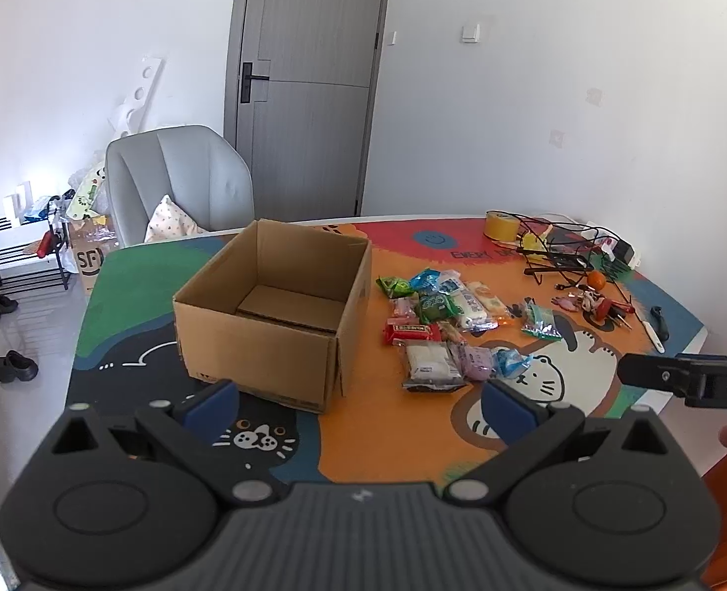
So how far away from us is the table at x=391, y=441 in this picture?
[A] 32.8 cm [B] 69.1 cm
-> A
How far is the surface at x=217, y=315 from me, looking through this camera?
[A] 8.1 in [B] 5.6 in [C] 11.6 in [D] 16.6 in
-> C
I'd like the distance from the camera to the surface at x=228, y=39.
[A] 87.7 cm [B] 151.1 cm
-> B
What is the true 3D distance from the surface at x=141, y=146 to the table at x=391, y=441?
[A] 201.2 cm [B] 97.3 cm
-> B
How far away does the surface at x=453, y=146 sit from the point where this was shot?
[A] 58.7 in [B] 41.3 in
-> A
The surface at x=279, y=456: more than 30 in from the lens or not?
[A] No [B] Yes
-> A
